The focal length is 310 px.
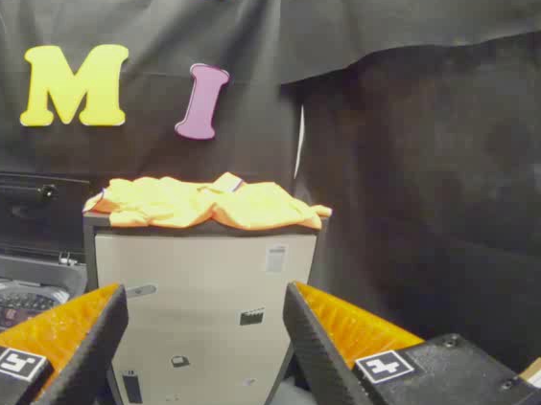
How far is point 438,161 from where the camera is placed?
2.005 feet

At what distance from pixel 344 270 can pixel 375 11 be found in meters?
0.832

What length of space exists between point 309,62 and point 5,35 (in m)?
1.091

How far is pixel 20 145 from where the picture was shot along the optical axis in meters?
0.752

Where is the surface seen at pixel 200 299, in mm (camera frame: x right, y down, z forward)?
(-108, 188, 485)

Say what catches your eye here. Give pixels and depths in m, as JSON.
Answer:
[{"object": "beige cabinet", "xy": [204, 336], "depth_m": 0.519}, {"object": "orange clothes", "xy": [204, 202], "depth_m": 0.470}]

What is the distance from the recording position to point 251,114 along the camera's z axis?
102.4cm

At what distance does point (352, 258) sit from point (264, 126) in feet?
1.899

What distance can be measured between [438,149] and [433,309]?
43.0cm

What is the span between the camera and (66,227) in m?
0.616

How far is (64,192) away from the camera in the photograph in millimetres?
599

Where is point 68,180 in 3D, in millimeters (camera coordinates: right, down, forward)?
(-459, -47, 599)

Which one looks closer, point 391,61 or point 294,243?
point 294,243

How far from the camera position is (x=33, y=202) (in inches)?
22.44

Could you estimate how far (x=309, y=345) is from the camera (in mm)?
117

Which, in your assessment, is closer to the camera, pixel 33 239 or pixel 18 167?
pixel 33 239

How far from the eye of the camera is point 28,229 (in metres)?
0.578
